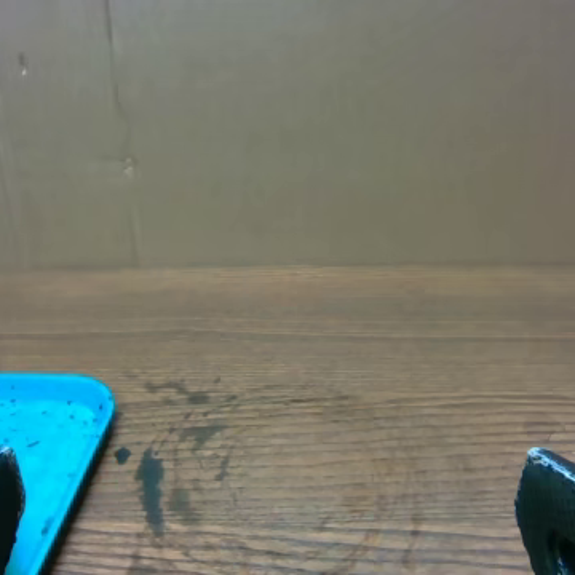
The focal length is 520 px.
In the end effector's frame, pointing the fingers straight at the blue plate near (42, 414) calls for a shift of 16.9 centimetres to the left and 17.5 centimetres down.
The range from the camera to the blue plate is 38.4 centimetres.
